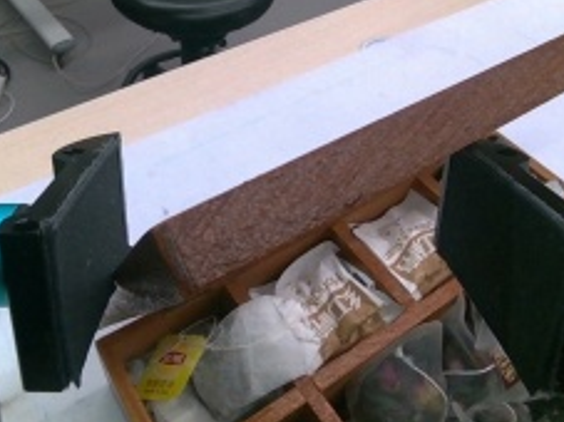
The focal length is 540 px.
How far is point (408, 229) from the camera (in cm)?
28.0
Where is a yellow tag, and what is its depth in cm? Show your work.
Pixel: (180, 348)
Edges: (155, 399), (186, 337)
Size in pixels = √((186 - 155)² + (399 - 337)²) = 69 px
Physical size ≈ 2.8 cm
Depth = focal length · physical size / size in pixels = 540 · 2.8 / 69 = 21.9 cm
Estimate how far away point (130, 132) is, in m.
0.405
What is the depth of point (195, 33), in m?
0.936
